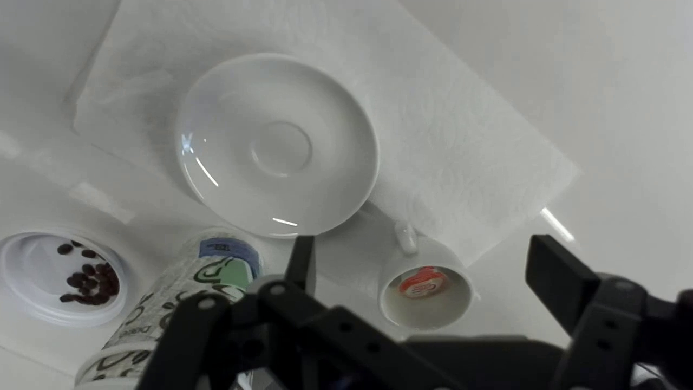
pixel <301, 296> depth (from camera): 0.111 m
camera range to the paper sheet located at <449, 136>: 0.249 m
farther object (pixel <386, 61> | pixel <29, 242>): pixel <29, 242>
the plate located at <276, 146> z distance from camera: 0.251 m
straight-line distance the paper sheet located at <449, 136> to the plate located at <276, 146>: 0.109 m
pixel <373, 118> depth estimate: 0.245 m
